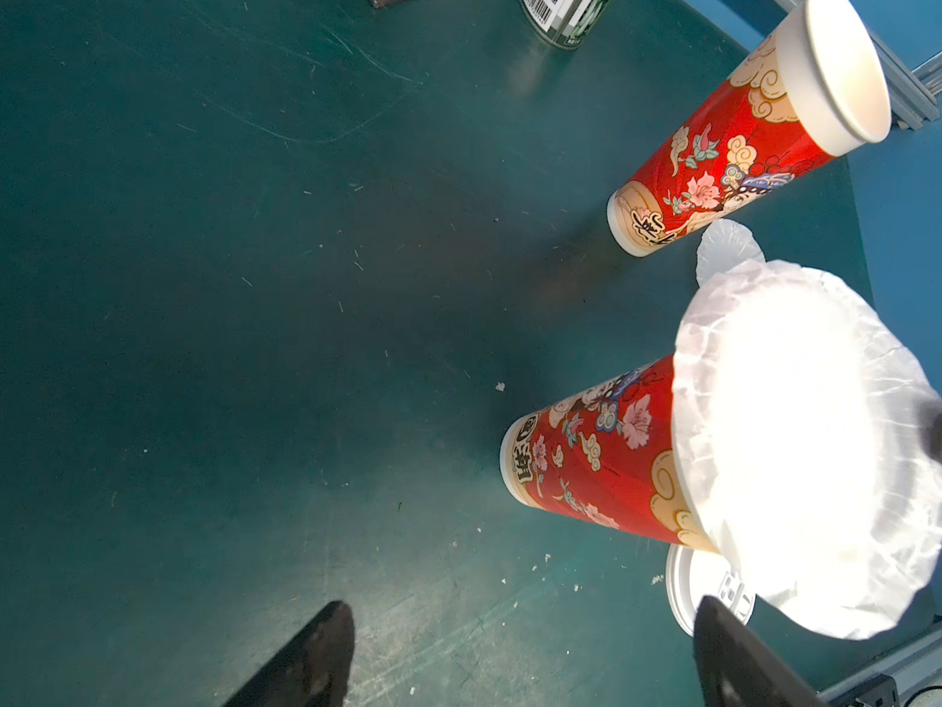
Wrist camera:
<question>Looking at this frame, how far are the fingertips from the grey can at pixel (563, 8)?</question>
<answer>40.6 cm</answer>
